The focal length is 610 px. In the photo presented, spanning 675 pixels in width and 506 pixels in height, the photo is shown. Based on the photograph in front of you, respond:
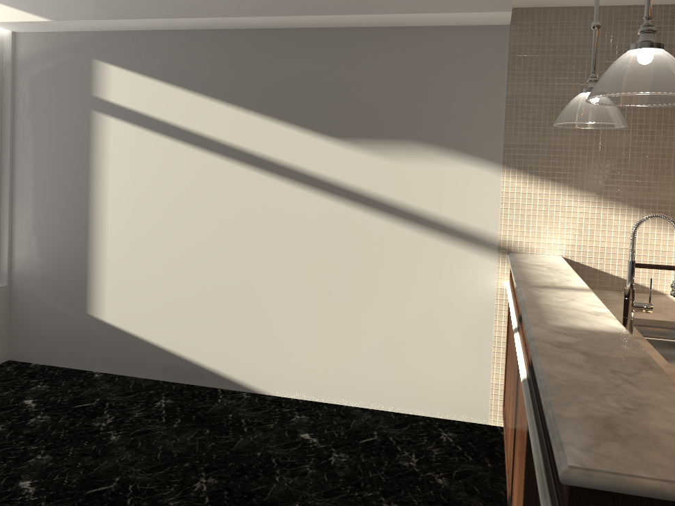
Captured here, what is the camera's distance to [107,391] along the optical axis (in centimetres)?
424

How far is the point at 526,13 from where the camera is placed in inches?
141

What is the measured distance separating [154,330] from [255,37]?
2.19m

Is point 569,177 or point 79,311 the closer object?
point 569,177

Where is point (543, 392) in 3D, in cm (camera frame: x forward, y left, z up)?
(141, -46, -31)

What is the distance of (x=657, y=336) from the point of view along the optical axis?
296cm

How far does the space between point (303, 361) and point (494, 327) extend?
1.28 meters

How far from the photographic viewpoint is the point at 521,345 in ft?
7.86

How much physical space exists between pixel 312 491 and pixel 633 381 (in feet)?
6.53

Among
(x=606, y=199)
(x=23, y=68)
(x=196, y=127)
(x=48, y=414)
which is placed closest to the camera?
(x=606, y=199)

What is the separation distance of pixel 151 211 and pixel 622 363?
347 cm

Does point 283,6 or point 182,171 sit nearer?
point 283,6

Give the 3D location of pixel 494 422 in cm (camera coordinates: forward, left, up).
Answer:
(394, -99, -105)

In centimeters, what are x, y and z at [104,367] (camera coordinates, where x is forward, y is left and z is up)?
(459, 171, -83)

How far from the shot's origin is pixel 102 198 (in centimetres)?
443

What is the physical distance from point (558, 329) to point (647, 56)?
86cm

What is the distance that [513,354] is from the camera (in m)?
3.14

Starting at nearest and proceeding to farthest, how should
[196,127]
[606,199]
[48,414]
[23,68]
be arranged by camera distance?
1. [606,199]
2. [48,414]
3. [196,127]
4. [23,68]

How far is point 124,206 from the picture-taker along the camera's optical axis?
4392 millimetres

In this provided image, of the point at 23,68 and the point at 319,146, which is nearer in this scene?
the point at 319,146

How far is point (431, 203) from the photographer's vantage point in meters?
3.86

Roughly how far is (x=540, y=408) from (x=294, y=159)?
8.90 ft

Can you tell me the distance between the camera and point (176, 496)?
2991 millimetres
